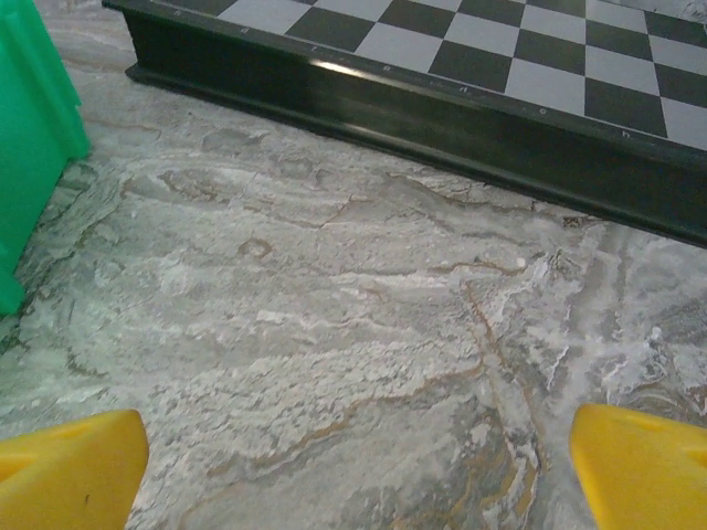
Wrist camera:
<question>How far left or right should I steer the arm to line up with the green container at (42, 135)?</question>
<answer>13.7 cm left</answer>
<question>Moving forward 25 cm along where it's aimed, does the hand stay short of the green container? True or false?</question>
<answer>false</answer>
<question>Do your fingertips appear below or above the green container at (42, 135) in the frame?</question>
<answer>below</answer>
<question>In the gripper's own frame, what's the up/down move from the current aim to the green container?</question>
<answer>4.4 cm up</answer>
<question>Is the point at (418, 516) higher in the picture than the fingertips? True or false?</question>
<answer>false</answer>
